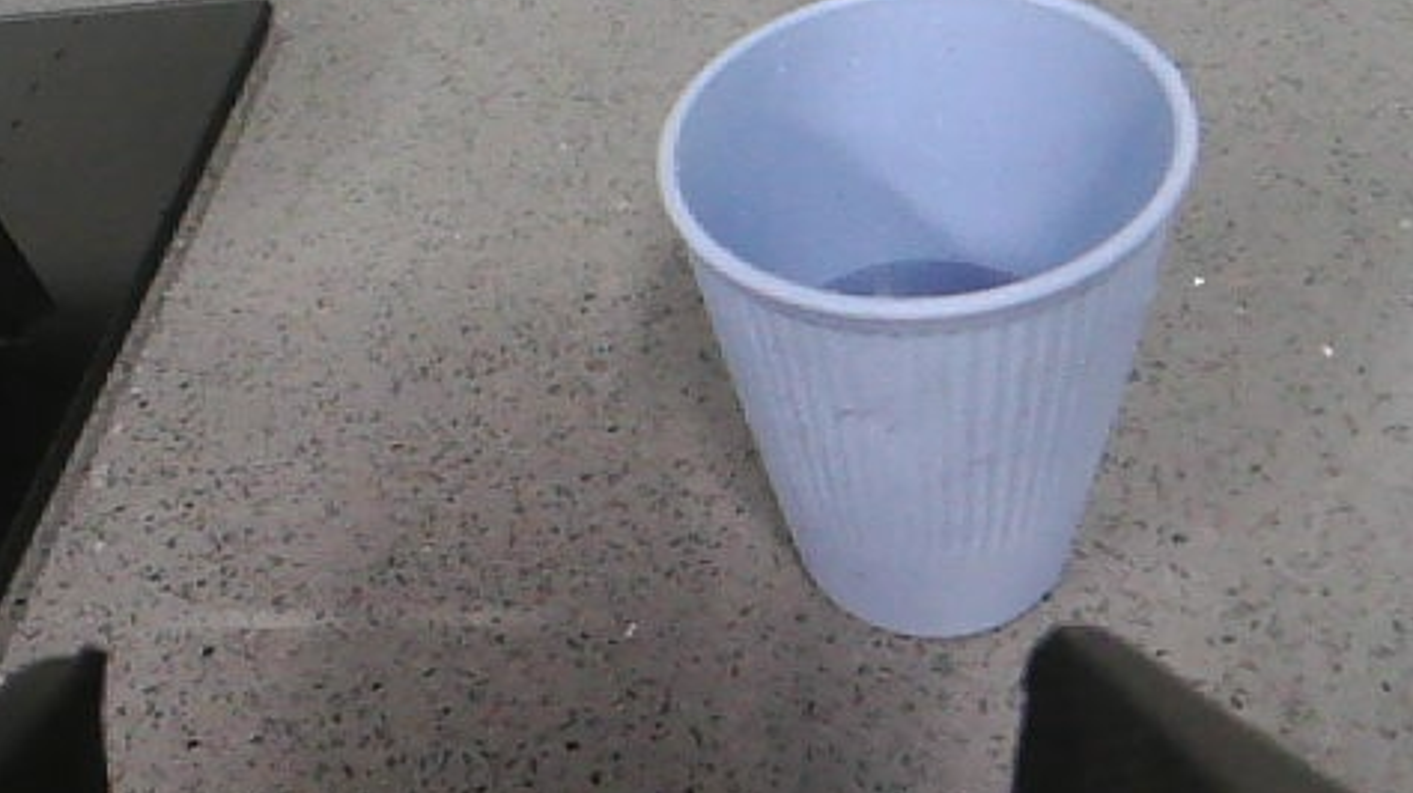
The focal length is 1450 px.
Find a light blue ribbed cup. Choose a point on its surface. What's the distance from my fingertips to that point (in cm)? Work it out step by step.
Where the fingertips would meet: pixel (580, 747), depth ≈ 11.7 cm
Light blue ribbed cup: pixel (928, 180), depth ≈ 27.7 cm
Forward = object depth - fingertip depth = 27.7 - 11.7 = 16.0 cm
Right of the fingertips ≈ 6.7 cm
Down from the fingertips ≈ -6.4 cm
Total distance = √(forward² + right² + down²) = √(16.0² + 6.7² + (-6.4)²) = 18.5 cm
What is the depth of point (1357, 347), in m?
0.32
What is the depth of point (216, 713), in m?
0.31
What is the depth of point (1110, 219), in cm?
24.7
